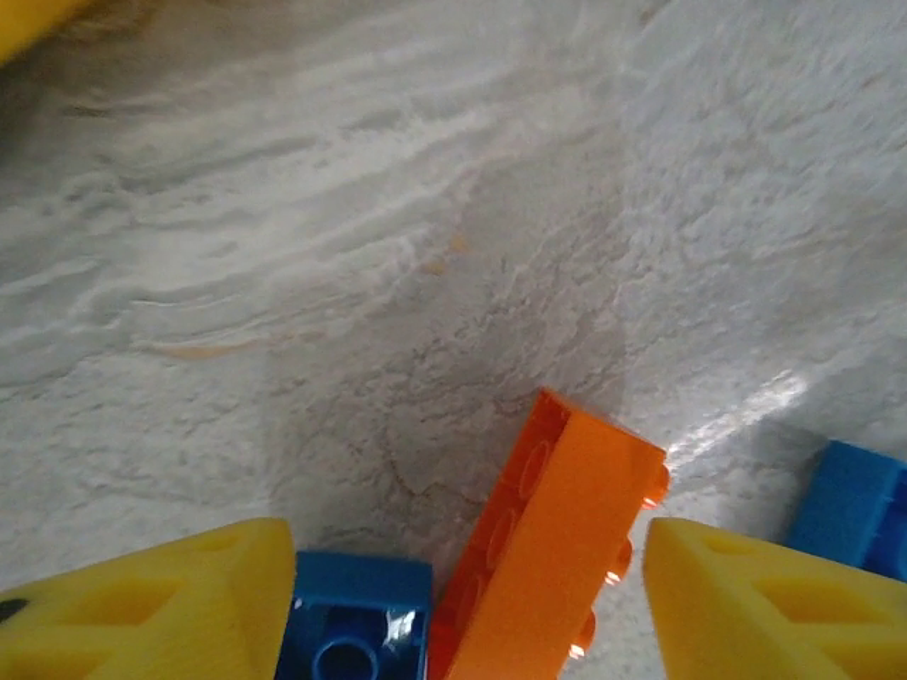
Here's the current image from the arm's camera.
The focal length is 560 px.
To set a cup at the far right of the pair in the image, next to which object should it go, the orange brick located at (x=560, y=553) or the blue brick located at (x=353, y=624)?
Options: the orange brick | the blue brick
the orange brick
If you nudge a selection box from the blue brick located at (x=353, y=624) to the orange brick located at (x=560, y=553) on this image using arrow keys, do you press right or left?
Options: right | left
right
